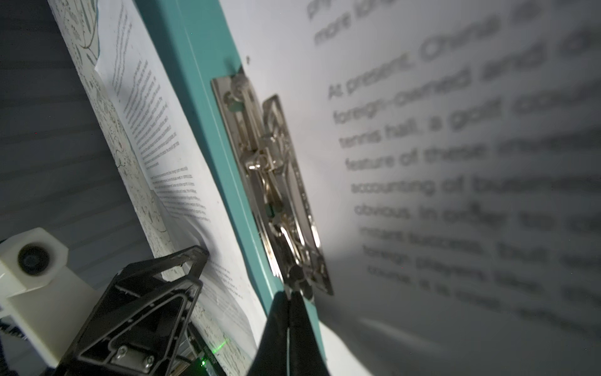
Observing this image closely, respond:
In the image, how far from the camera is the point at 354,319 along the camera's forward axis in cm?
7.6

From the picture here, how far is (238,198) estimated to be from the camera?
10.5 cm

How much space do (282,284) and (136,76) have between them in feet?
0.536

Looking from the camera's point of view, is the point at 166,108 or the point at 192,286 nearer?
the point at 166,108

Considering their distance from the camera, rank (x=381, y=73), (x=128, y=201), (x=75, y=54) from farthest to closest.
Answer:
(x=128, y=201)
(x=75, y=54)
(x=381, y=73)

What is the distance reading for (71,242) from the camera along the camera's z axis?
46.8 cm

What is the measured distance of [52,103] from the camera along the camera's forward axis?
16.15 inches

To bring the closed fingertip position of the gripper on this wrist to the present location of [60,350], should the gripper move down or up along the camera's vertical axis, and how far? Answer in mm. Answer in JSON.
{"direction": "down", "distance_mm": 58}

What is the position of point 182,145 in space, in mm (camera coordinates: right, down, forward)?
(-67, -22, 133)

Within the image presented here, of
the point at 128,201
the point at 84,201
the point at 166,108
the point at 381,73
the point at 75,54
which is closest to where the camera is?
the point at 381,73

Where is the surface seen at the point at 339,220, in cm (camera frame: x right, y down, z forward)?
(1.5, 1.0, 6.4)

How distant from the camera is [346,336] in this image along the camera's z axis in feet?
0.273

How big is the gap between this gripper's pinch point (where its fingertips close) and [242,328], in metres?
0.127

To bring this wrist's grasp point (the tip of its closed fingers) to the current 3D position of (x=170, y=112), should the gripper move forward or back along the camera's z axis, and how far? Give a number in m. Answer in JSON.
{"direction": "forward", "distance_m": 0.030}

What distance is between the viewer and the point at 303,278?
0.089m

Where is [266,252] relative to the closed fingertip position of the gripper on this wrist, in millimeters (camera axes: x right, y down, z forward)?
(-10, -20, 4)

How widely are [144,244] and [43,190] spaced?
0.756 ft

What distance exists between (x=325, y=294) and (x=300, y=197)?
39 millimetres

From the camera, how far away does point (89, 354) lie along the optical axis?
136mm

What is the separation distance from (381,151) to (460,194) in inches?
0.65

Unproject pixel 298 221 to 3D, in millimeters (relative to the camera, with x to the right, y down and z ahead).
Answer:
(3, 13, 78)

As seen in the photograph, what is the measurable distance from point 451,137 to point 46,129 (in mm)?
633

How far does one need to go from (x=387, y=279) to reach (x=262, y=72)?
0.215 ft

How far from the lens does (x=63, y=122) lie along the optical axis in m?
0.425

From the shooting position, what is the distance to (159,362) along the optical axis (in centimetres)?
15.6

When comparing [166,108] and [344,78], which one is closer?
[344,78]
